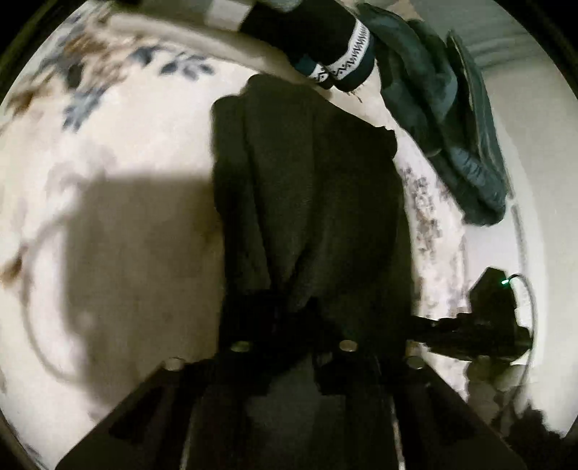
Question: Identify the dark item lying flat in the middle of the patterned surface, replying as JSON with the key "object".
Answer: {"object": "garment"}

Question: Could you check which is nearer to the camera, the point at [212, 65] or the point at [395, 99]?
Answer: Looks like the point at [212, 65].

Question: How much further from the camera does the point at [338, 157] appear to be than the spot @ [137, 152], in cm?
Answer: 9cm farther.

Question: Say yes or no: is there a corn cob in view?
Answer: No, there isn't.

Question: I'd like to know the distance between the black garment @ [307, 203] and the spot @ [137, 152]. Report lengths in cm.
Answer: Roughly 12cm in a straight line.

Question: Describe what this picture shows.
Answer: A dark garment lies on a pale floral-patterned fabric, with dark gripper parts at the bottom, another dark piece of cloth at the upper right, and a second dark gripper-like device at the right.

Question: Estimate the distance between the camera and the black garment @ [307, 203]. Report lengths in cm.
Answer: 15cm from the camera.

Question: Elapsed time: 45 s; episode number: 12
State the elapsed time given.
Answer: 45 s

